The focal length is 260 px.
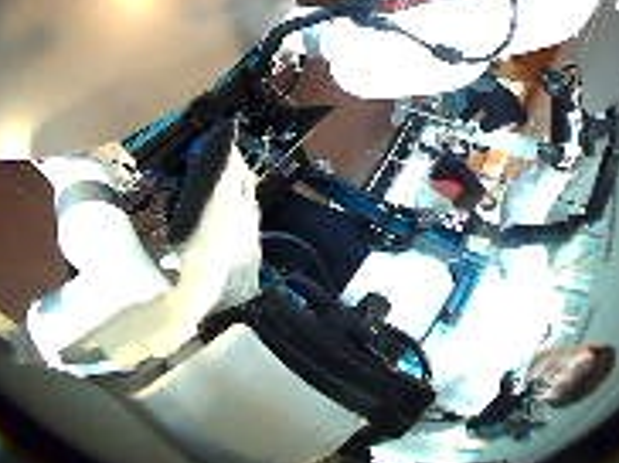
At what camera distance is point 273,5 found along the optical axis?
0.989 ft

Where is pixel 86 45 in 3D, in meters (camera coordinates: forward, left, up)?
(0.193, 0.269, 0.156)

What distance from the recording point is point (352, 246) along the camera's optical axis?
827 mm

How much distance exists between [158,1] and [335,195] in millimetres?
730

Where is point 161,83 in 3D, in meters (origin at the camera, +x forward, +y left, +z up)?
(0.289, 0.209, 0.169)

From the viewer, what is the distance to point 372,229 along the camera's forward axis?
873 millimetres

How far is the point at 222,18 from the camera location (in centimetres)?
27.0

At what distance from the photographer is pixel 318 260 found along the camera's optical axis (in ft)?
2.518

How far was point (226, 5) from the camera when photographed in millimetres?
256

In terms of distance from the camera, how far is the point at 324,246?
0.816m

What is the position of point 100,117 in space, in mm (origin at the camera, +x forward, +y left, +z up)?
(269, 273, 99)

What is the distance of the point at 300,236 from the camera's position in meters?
0.831

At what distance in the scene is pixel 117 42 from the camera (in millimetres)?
212
